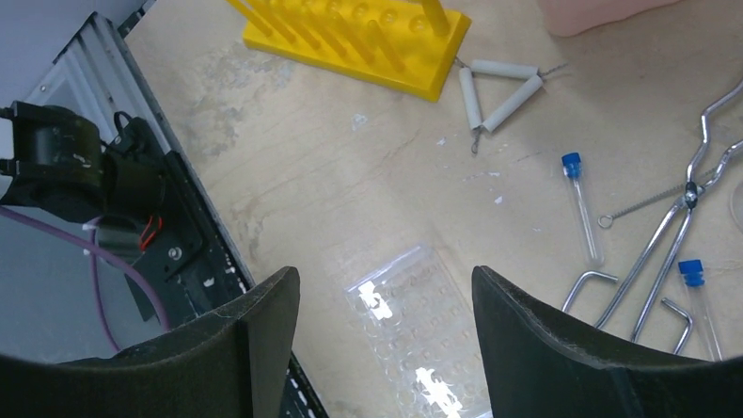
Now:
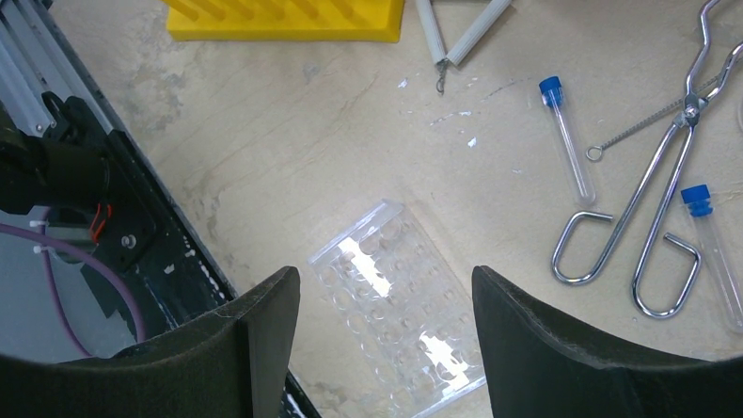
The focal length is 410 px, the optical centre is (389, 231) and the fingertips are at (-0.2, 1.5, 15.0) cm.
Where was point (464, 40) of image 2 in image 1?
[498, 112]
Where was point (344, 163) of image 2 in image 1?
[382, 205]
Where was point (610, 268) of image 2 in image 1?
[612, 324]
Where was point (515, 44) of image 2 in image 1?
[543, 120]
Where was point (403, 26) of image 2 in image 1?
[445, 91]
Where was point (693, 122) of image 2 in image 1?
[692, 205]
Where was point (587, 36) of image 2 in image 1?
[606, 120]
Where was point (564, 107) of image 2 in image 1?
[581, 179]
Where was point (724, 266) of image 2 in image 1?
[712, 332]
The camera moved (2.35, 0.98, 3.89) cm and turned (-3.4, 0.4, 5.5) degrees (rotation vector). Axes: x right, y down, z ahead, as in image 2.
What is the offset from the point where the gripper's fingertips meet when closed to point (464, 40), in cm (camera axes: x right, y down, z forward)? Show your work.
Match in image 1: (498, 112)
Lens distortion: small
With the camera's turn undone = (498, 112) rotated by (3.4, -0.4, -5.5) degrees = (484, 75)
Parallax in y = 75 - 40 = 35 px
Pixels from centre = 75 - 231 = -156 px
Depth = (focal length * move down - pixels from centre * move ahead) / parallax = (410 * 0.98 - (-156) * 3.89) / 35 = (401.8 - (-606.84)) / 35 = 1008.64 / 35 = 28.8 cm
Right of the camera = (x - centre x) * depth / focal length = (464 - 389) * 28.8 / 410 = 5.3 cm
Down from the camera = (y - centre y) * depth / focal length = (40 - 231) * 28.8 / 410 = -13.4 cm
Offset = (right, down, depth) - fingertips = (5.3, -13.4, 28.8) - (-0.2, 1.5, 15.0) = (5.5, -14.9, 13.8) cm
Between the fingers? no
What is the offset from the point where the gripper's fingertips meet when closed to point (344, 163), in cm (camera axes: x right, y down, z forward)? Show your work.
Match in image 1: (382, 205)
Lens distortion: small
With the camera's turn undone = (382, 205) rotated by (3.4, -0.4, -5.5) degrees = (375, 181)
Parallax in x = 375 - 344 = 31 px
Pixels from centre = 375 - 389 = -14 px
Depth = (focal length * move right - pixels from centre * move ahead) / parallax = (410 * 2.35 - (-14) * 3.89) / 31 = (963.5 - (-54.46)) / 31 = 1017.96 / 31 = 32.8 cm
Right of the camera = (x - centre x) * depth / focal length = (344 - 389) * 32.8 / 410 = -3.6 cm
Down from the camera = (y - centre y) * depth / focal length = (163 - 231) * 32.8 / 410 = -5.4 cm
Offset = (right, down, depth) - fingertips = (-3.6, -5.4, 32.8) - (-0.2, 1.5, 15.0) = (-3.4, -6.9, 17.8) cm
Between the fingers? no
